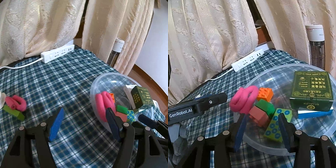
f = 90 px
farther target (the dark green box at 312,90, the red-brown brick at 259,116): The red-brown brick
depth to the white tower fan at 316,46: 40.5 cm
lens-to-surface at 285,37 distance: 46.1 cm
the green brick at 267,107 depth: 15.8 cm
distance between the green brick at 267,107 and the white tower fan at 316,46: 51.1 cm
